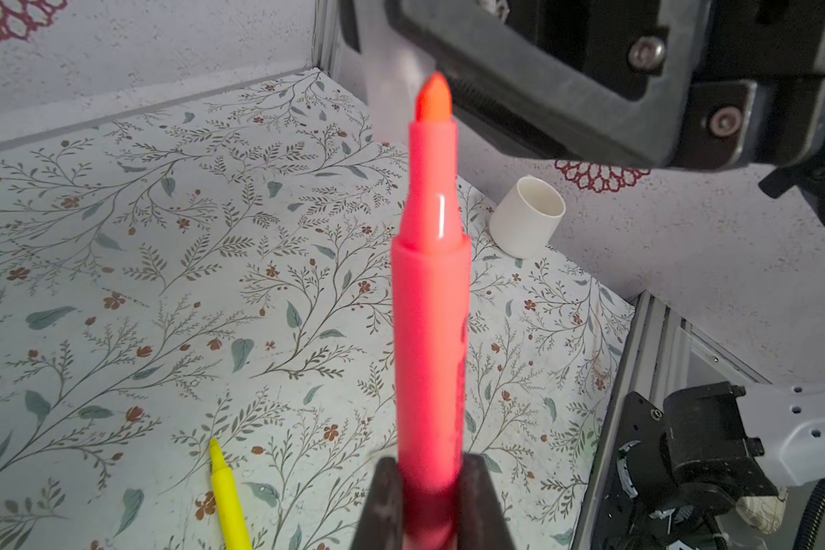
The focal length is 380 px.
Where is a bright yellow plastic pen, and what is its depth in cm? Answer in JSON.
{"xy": [234, 527], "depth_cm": 28.6}
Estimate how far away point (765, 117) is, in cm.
9.2
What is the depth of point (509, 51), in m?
0.077
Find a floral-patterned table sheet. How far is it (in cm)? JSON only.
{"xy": [158, 272], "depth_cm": 39.4}
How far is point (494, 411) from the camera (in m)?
0.425
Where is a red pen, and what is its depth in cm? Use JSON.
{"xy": [430, 246], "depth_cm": 6.6}
